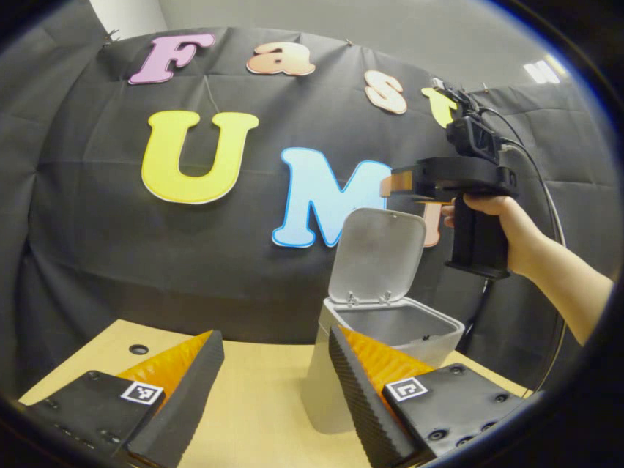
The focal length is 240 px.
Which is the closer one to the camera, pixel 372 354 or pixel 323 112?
pixel 372 354

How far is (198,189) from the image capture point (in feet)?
1.990

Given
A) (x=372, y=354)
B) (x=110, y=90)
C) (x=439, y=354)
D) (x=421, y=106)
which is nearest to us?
(x=372, y=354)

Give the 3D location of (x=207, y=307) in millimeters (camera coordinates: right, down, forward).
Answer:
(-317, 267, 643)

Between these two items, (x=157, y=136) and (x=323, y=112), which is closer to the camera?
(x=157, y=136)

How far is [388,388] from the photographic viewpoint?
0.229 feet

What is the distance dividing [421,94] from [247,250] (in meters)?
1.027

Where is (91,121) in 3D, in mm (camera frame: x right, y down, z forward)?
(-790, -488, 468)

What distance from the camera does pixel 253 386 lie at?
0.455 metres

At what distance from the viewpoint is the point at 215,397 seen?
377mm

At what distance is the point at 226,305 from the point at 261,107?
0.734 meters

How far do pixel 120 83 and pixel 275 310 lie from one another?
3.740 feet

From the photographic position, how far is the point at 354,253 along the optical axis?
1.495 feet

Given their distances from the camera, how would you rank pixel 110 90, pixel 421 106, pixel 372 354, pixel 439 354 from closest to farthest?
pixel 372 354
pixel 439 354
pixel 110 90
pixel 421 106

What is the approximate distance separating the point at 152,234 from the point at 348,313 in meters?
0.591

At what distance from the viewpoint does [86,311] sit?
52.4 centimetres

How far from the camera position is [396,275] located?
0.494m

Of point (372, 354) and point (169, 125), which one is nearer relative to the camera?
point (372, 354)

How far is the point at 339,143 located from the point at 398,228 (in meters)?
0.420

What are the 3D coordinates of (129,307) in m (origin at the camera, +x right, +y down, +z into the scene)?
(-0.605, 0.294, 0.578)

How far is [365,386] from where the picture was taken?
0.079 m

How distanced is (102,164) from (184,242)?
0.439 meters

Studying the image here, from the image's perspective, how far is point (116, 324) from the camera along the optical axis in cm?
52.3
